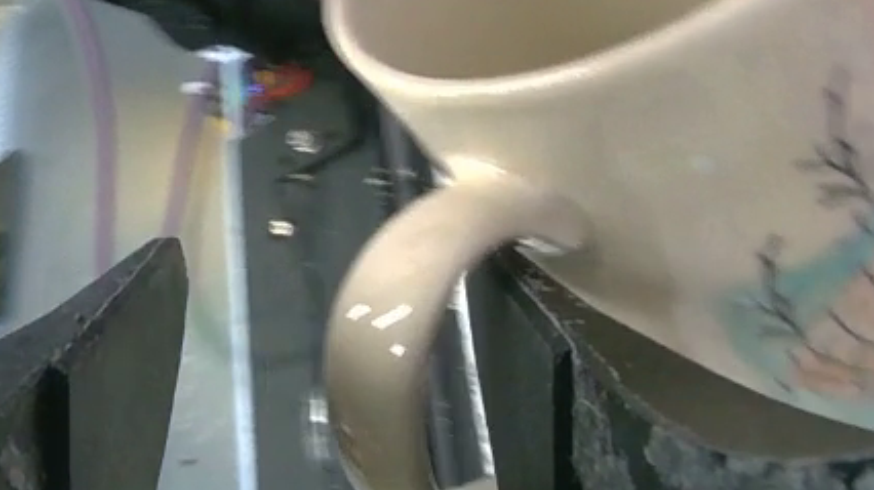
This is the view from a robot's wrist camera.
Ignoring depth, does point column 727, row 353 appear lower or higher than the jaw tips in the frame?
Point column 727, row 353 is lower in the frame.

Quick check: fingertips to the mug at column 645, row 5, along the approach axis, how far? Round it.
Estimated 2 inches.

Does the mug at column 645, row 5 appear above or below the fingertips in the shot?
In the shot, the mug at column 645, row 5 is above the fingertips.

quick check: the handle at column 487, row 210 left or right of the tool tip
Right!

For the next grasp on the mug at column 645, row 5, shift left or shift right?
I'd say right.

